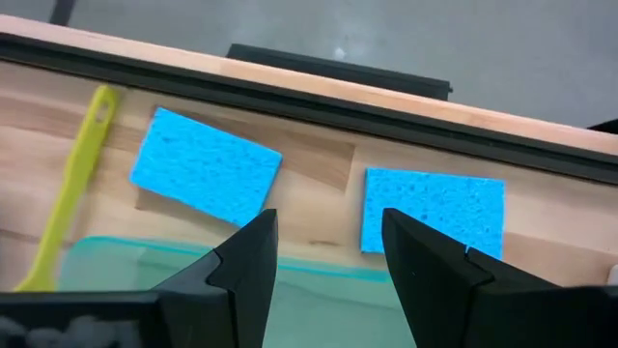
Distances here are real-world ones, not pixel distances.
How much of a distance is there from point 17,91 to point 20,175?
0.072 metres

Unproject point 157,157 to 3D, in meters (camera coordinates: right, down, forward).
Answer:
(-0.114, -0.013, 0.239)

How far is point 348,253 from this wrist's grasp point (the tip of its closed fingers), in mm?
143

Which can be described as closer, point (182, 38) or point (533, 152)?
point (533, 152)

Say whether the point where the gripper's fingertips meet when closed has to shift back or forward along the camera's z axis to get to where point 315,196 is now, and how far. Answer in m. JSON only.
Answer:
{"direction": "forward", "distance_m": 0.140}

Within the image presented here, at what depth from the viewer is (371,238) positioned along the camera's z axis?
23.2cm

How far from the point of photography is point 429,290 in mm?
77

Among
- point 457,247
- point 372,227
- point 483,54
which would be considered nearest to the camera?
point 457,247

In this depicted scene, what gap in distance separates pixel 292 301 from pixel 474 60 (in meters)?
0.994

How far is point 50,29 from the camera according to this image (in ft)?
0.890

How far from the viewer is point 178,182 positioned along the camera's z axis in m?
0.237

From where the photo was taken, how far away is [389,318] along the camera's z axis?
23.7 centimetres

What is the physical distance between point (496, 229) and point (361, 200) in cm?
10.0

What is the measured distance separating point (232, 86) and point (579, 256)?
0.299 m

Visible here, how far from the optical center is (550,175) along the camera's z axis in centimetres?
24.9

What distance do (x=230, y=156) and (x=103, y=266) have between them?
132mm

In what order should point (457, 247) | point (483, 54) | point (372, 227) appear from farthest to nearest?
point (483, 54)
point (372, 227)
point (457, 247)

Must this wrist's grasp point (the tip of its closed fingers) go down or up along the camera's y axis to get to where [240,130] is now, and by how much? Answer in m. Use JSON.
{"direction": "up", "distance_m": 0.054}

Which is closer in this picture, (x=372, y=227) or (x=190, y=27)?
(x=372, y=227)

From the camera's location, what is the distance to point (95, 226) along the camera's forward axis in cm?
24.9

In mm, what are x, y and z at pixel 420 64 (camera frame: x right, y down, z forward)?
(346, -336, 960)

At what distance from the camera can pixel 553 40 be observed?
3.139ft

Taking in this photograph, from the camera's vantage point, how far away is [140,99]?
26.2cm

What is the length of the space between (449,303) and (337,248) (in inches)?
7.00

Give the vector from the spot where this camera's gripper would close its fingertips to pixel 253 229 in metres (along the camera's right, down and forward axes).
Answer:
(-0.026, -0.003, -0.021)

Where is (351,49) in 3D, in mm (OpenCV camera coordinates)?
(135, -386, 978)
